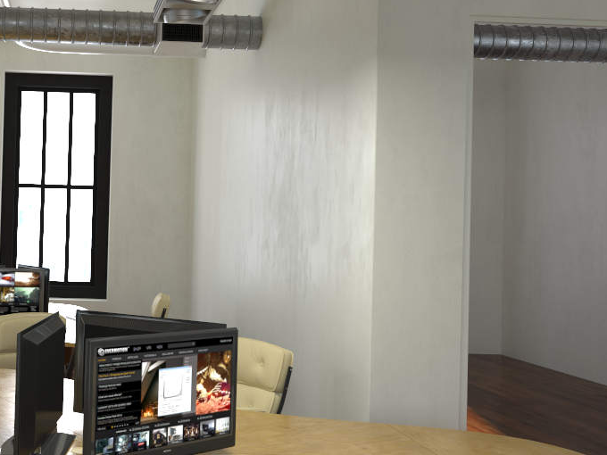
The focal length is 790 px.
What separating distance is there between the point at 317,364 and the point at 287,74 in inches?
95.6

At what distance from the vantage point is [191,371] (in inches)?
126

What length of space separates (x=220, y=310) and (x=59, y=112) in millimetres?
10996

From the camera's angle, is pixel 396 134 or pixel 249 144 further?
pixel 249 144

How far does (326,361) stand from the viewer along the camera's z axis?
5.65m

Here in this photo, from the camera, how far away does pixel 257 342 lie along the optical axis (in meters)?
5.10

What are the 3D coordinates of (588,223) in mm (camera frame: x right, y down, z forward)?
(3400, -56, 11100)

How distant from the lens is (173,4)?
411 cm

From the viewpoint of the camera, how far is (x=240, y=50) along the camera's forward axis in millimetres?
8512

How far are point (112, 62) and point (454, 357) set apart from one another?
7768 millimetres

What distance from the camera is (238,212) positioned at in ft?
27.5

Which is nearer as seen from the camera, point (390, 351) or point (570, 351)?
point (390, 351)

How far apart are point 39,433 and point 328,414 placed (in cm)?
282

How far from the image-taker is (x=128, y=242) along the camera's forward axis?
1129 centimetres

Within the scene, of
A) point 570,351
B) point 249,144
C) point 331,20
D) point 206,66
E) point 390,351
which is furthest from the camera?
point 570,351

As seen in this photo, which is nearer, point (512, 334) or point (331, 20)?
point (331, 20)

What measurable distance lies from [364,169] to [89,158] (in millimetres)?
14803

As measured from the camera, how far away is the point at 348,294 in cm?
528

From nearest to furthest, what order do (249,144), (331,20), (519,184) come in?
1. (331,20)
2. (249,144)
3. (519,184)

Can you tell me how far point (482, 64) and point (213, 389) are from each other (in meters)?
10.4

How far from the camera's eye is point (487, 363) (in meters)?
11.9

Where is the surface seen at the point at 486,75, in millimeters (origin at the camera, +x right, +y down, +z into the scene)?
(2609, -2260, 12841)

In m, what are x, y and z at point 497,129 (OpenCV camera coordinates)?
(2.76, -1.45, 12.89)
